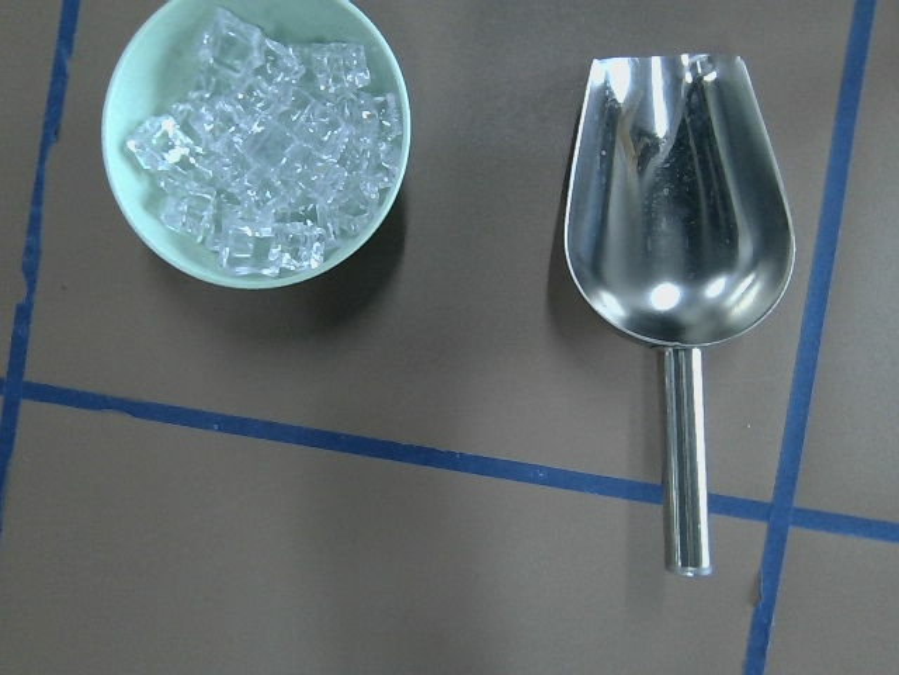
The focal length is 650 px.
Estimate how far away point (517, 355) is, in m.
0.33
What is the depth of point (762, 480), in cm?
32.3
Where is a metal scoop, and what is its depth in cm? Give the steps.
Pixel: (677, 211)
Opposite edges: (679, 55), (679, 573)
Size in pixels = 573 − 55 = 518 px
Actual size ≈ 23.9 cm
Distance = focal length × actual size ÷ size in pixels = 650 × 23.9 ÷ 518 = 30.0 cm
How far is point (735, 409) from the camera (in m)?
0.32
